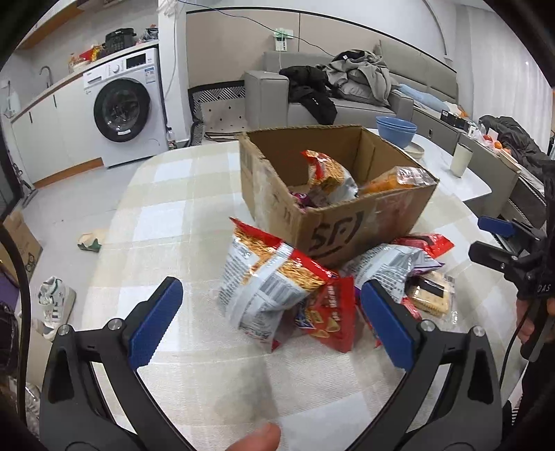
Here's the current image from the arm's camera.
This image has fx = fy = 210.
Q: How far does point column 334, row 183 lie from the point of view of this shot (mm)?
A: 295 millimeters
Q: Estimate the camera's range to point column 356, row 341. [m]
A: 0.225 meters
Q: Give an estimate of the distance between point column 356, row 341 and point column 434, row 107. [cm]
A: 338.7 centimeters
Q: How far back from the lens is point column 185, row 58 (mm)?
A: 1705 millimeters
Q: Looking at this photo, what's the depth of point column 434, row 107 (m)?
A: 2.096 meters
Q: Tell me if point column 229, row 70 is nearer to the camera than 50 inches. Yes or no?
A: no
